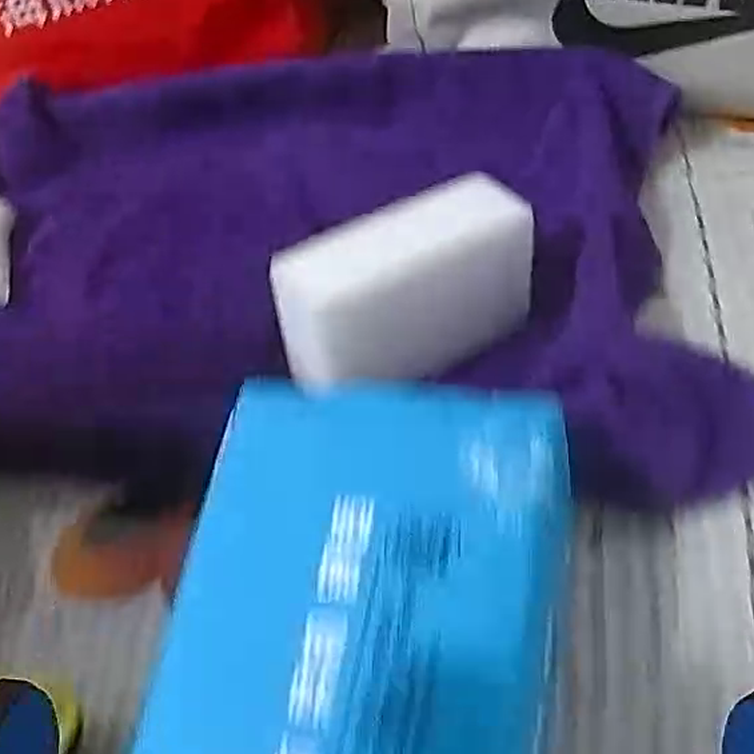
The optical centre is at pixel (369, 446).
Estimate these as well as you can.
> Estimate the offset from the camera to the white sponge in metres, expressed along x right, y down, z forward.
(0.005, -0.049, 0.234)
